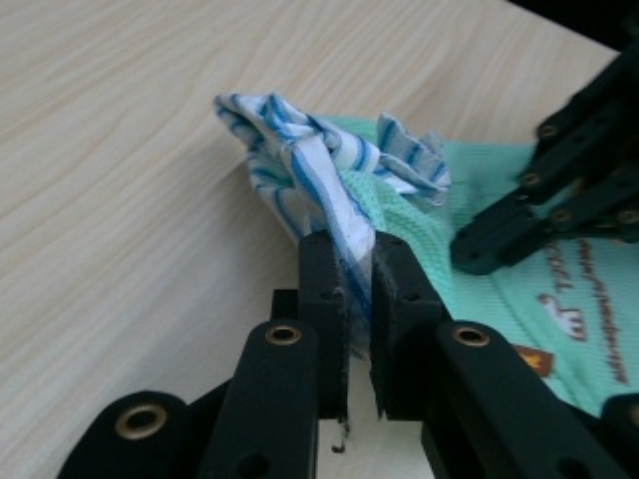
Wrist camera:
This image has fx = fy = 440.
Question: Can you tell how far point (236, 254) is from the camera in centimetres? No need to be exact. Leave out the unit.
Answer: 19

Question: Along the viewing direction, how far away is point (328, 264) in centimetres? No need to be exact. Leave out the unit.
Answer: 9

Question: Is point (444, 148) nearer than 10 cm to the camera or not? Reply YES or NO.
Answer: NO.

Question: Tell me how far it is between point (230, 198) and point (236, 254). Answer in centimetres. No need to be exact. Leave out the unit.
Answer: 3

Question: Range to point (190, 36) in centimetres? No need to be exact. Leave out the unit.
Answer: 27

